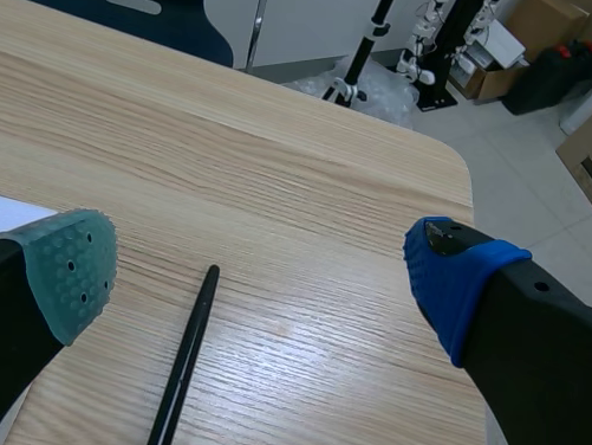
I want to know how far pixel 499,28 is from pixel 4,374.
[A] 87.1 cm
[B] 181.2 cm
B

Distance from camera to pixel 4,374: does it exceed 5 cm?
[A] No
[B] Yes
B

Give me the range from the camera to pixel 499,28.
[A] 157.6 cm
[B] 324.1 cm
A

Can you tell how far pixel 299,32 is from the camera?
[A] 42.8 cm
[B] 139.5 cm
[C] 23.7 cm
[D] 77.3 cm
B

